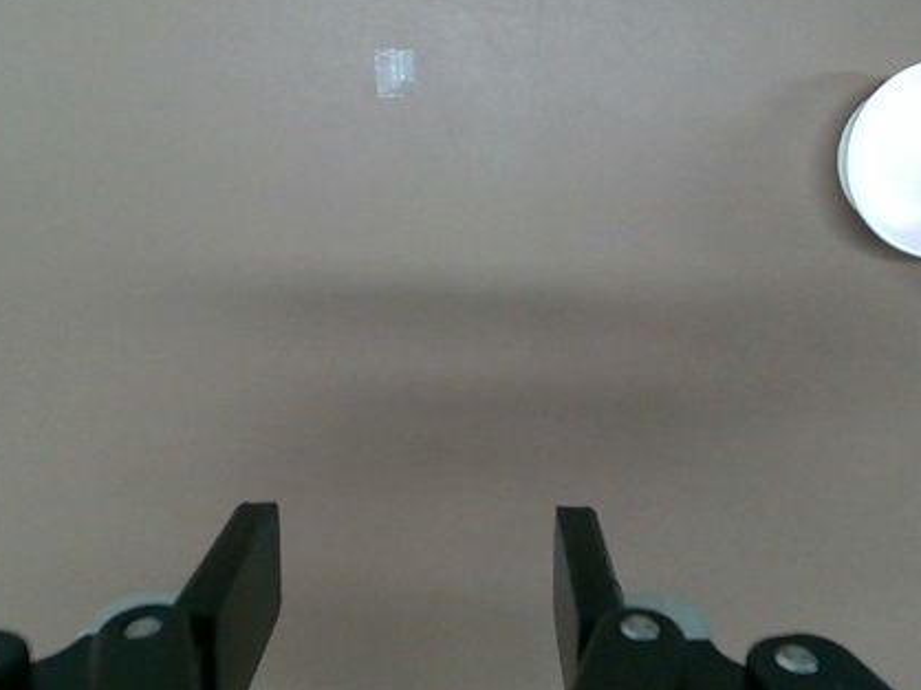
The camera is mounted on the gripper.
What's the remaining forward stroke to the small pale scrap? [centimeters]
39.5 centimeters forward.
Identify whether the small pale scrap is left or right of the gripper in the image.
Left, that's it.
